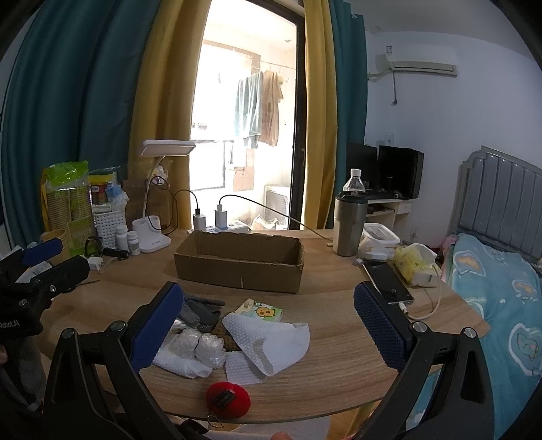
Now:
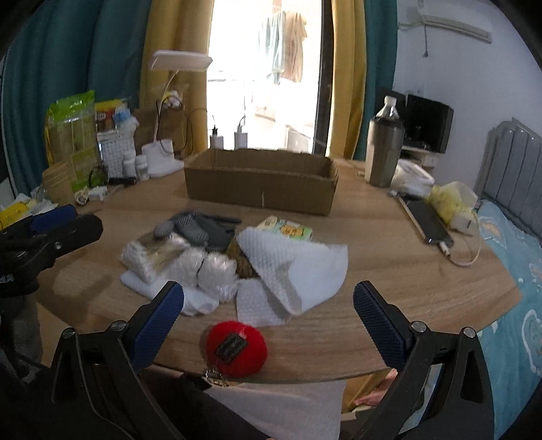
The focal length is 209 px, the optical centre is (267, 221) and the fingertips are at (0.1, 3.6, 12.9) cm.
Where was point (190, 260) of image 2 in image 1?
[188, 340]
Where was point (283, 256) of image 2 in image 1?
[258, 334]
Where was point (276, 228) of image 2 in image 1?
[253, 310]
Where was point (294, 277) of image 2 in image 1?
[267, 350]
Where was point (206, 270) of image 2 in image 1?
[201, 347]
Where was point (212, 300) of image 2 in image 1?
[207, 367]
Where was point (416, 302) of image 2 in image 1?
[370, 358]
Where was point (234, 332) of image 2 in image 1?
[226, 389]
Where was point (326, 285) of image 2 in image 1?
[291, 354]
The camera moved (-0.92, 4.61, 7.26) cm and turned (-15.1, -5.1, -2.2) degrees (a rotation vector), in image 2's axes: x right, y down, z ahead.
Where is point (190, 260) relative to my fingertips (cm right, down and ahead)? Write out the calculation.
In image 1: (188, 340)
Lens distortion: too large to triangulate
Depth by eye ≈ 19.1 cm
Right of the camera ≈ -7.5 cm
Down from the camera ≈ 3.8 cm
Offset = (right, down, depth) − fingertips = (-7.5, 3.8, 19.1) − (0.1, 3.6, 12.9) = (-7.6, 0.2, 6.2) cm
Is that point where the fingertips would close? no
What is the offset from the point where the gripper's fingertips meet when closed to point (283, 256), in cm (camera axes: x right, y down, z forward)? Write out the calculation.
In image 1: (258, 334)
Lens distortion: too large to triangulate
Depth by eye ≈ 21.0 cm
Right of the camera = (x − centre x) × depth / focal length = (283 − 267) × 21.0 / 209 = 1.6 cm
Down from the camera = (y − centre y) × depth / focal length = (256 − 221) × 21.0 / 209 = 3.5 cm
Offset = (right, down, depth) − fingertips = (1.6, 3.5, 21.0) − (0.1, 3.6, 12.9) = (1.5, -0.1, 8.1) cm
Is that point where the fingertips would close? no
